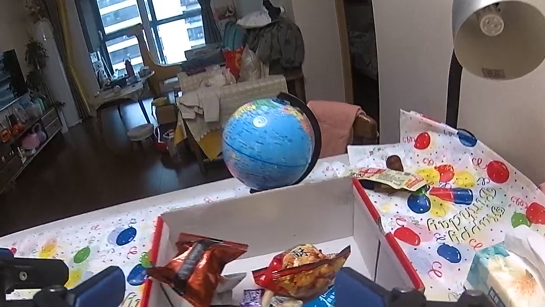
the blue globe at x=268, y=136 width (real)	5.2 inches
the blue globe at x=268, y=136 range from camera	16.7 inches
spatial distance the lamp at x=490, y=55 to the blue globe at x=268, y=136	13.0 inches
